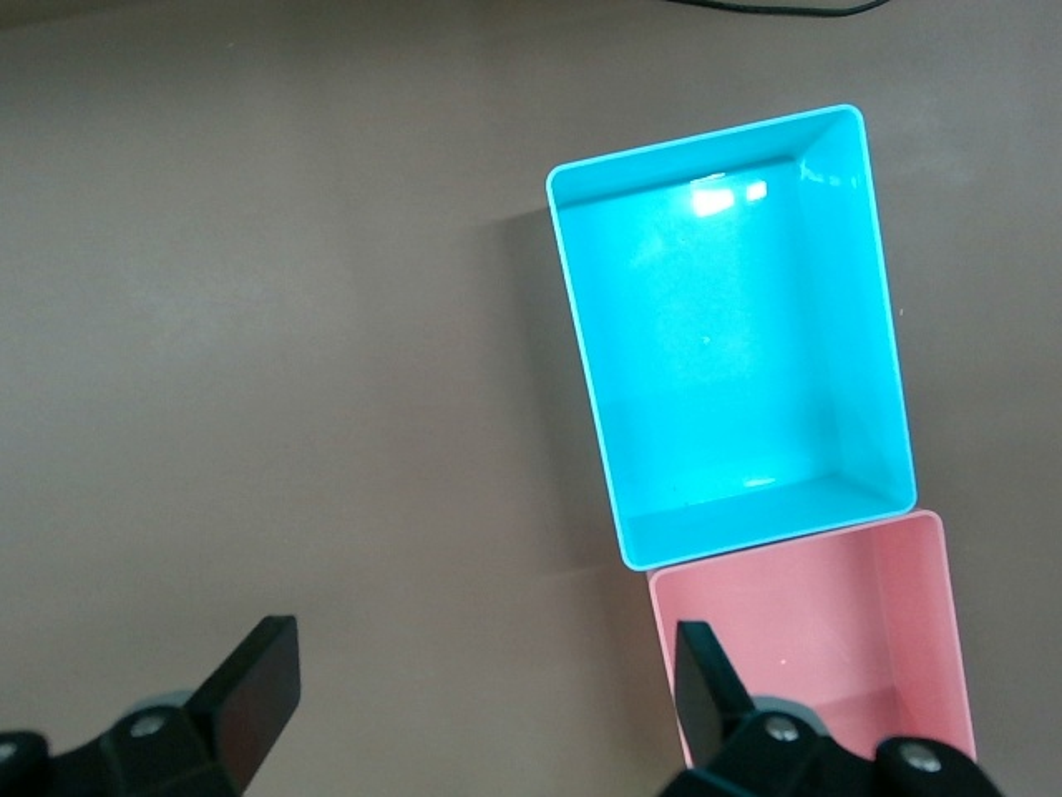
(1) need width of the blue bin
Answer in mm.
Solution: 251
(2) Along the viewing direction, how far away is the blue bin? Answer in mm.
Solution: 584
